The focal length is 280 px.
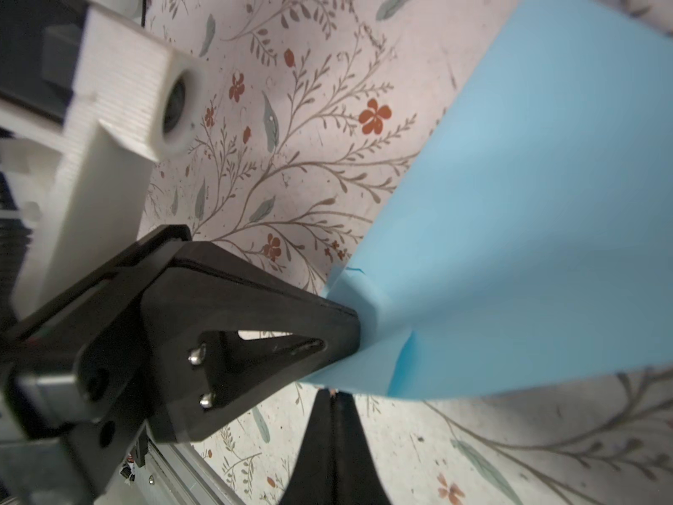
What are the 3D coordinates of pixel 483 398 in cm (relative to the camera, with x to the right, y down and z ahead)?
(5.2, 4.8, 10.0)

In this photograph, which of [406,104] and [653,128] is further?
[406,104]

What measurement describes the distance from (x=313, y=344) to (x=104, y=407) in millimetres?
71

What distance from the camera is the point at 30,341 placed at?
0.074m

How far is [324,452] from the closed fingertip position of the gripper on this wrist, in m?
0.028

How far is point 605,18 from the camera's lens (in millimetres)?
69

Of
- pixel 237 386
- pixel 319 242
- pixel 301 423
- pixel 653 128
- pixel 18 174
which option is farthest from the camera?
pixel 301 423

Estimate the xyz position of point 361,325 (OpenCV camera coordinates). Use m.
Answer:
(0.011, 0.030, 0.125)

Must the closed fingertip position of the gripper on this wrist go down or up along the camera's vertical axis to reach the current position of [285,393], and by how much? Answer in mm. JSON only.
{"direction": "down", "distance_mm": 31}

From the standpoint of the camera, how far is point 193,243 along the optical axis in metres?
0.123

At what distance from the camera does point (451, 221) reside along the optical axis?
97 mm

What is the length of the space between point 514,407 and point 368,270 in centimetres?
6.7

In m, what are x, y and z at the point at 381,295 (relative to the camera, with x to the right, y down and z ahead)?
(0.019, 0.017, 0.119)

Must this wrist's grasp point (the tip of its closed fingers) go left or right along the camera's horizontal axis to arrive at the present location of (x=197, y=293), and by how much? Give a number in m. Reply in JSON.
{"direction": "left", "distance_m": 0.047}

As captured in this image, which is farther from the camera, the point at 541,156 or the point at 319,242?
the point at 319,242

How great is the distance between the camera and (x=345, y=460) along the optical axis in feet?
0.215

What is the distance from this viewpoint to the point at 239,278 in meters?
0.114

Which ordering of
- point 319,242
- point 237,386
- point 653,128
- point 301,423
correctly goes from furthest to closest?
point 301,423 → point 319,242 → point 237,386 → point 653,128

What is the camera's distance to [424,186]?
0.102 metres

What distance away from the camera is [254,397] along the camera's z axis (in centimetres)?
11.9

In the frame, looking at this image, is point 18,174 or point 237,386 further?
point 237,386

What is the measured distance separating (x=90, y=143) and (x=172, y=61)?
0.031 metres

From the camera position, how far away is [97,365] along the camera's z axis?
0.074 metres

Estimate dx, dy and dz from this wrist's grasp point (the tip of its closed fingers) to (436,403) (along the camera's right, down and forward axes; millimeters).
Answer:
(40, 7, 17)

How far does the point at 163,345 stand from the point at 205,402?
30 millimetres

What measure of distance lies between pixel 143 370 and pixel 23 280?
42 mm

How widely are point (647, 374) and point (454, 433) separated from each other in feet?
0.199
